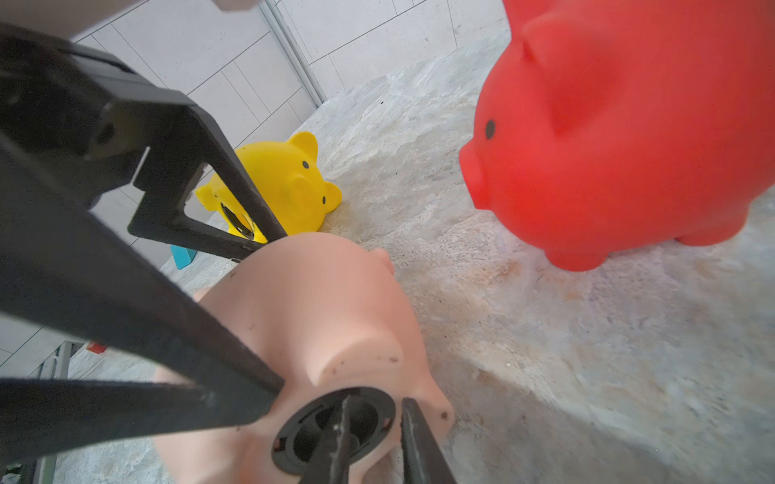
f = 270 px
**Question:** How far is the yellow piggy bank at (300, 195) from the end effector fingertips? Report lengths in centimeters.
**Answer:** approx 20.4 cm

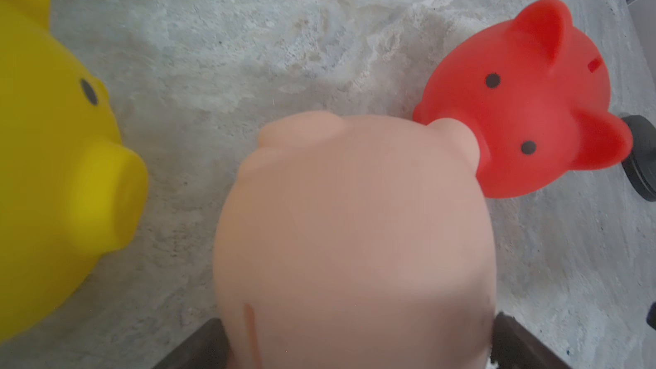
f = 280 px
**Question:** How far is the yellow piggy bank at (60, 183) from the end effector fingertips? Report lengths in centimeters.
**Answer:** approx 9.2 cm

